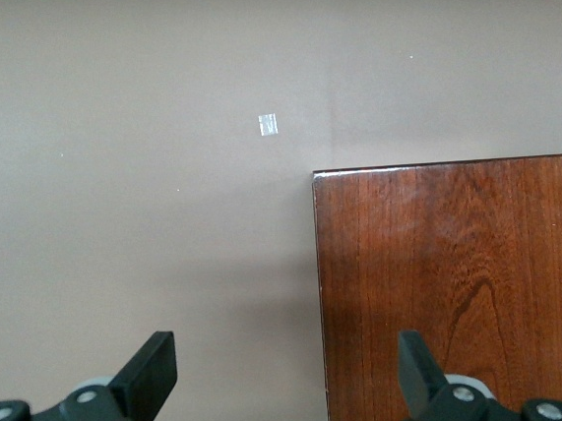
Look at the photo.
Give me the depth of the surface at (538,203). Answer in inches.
approximately 13.7 inches
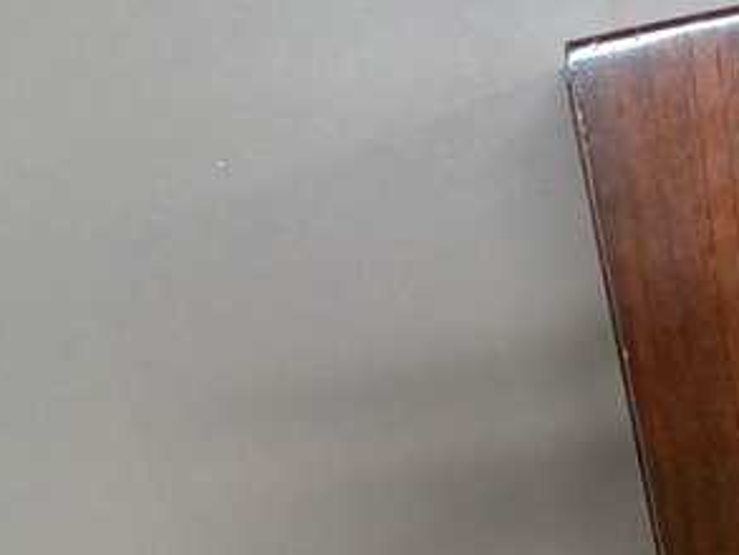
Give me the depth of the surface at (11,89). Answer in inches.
approximately 23.4 inches
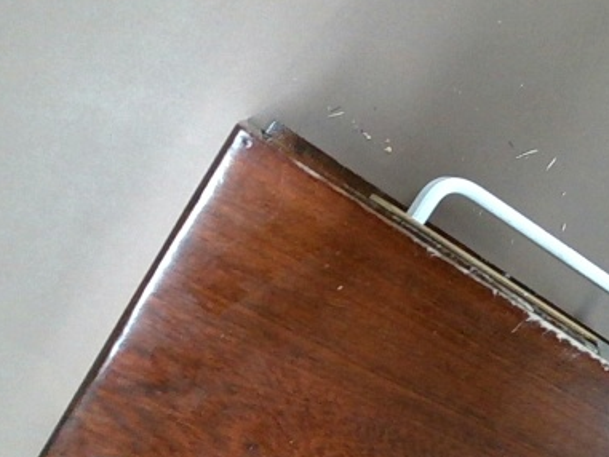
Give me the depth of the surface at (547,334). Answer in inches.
approximately 10.1 inches
